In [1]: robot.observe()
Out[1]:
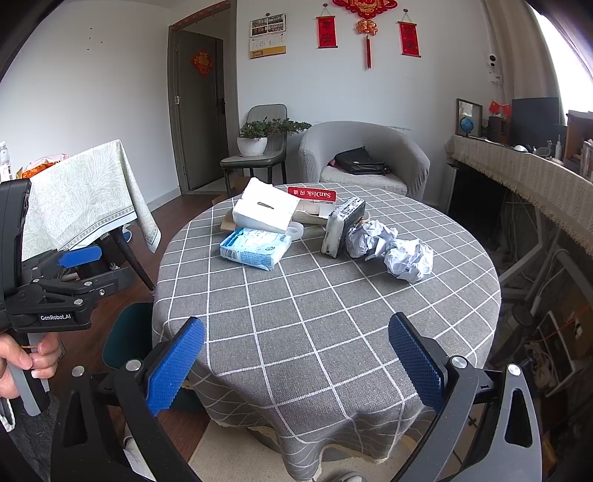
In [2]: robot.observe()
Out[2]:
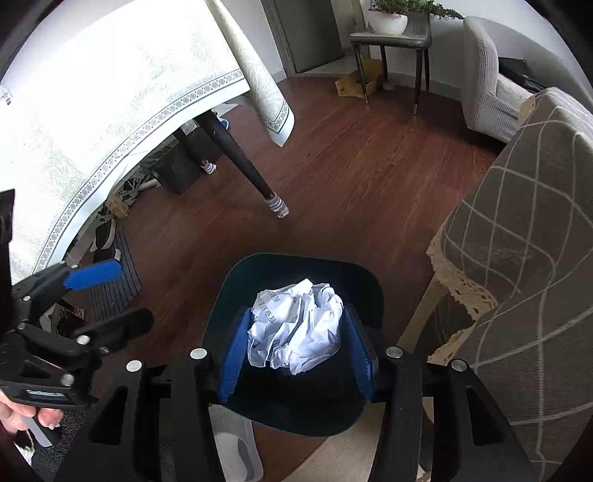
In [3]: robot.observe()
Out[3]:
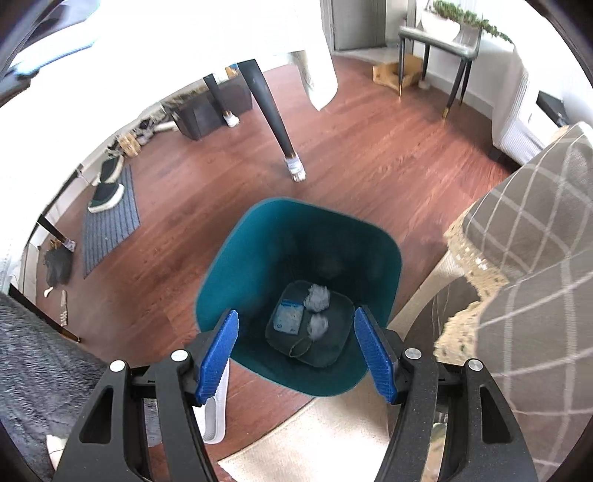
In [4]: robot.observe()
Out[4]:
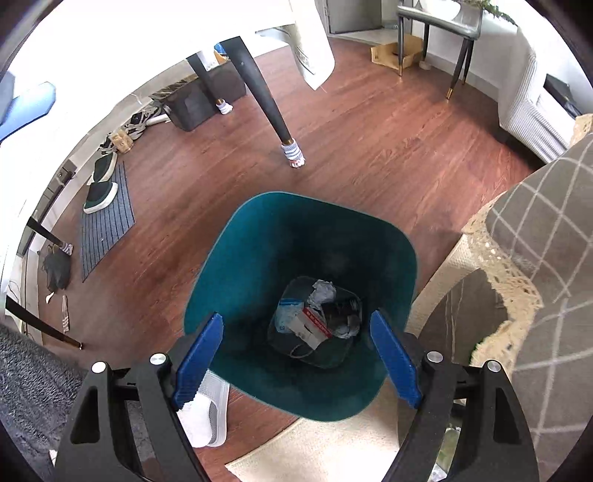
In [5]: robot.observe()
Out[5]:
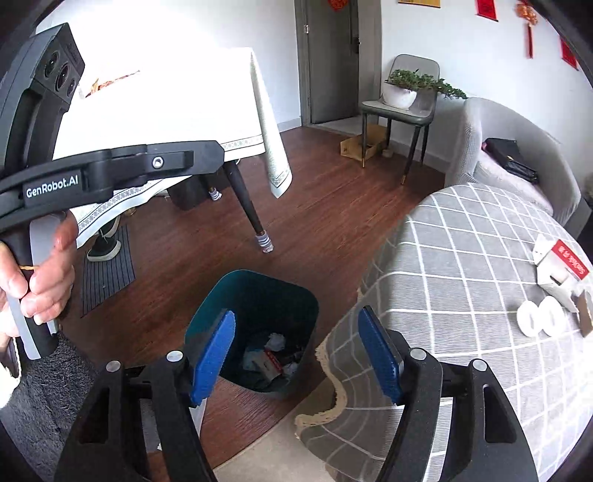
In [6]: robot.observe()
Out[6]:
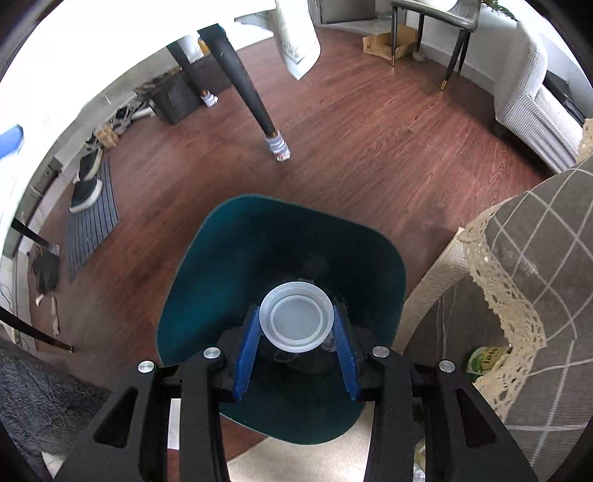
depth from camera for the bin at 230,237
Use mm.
288
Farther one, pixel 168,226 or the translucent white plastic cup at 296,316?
pixel 168,226
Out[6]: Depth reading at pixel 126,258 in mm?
580
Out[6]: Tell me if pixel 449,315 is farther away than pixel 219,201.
no
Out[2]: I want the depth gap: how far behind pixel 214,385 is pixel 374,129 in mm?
845
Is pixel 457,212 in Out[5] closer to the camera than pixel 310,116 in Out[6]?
yes
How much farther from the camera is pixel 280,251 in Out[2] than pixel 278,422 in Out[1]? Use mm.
553
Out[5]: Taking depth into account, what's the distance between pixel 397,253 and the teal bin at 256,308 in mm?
468
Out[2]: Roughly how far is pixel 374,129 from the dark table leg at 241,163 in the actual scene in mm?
700
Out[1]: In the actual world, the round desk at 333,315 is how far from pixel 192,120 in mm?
2757
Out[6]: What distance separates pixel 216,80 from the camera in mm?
752
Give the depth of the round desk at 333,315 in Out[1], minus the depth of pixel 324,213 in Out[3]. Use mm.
-116
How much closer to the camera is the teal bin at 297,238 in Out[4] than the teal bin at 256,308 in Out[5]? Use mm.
207
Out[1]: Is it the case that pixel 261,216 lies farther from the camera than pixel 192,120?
no
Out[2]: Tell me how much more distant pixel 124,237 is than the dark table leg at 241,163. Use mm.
428
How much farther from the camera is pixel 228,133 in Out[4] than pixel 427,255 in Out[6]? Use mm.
320
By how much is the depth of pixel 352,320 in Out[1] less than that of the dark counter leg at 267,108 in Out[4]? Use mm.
285
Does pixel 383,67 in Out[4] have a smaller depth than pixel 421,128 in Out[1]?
yes
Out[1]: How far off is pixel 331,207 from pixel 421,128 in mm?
1561
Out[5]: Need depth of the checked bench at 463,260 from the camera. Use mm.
162
